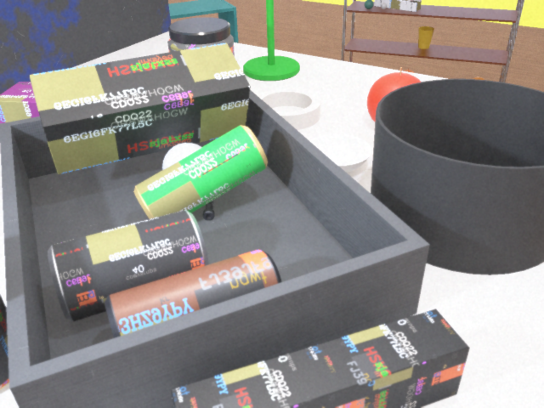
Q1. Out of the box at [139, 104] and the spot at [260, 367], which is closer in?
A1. The spot at [260, 367].

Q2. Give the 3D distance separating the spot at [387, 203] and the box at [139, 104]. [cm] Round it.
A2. 27 cm.

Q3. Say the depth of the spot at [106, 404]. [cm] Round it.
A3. 34 cm.

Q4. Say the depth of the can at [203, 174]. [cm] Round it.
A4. 51 cm.

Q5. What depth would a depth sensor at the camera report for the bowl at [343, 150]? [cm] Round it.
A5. 67 cm.

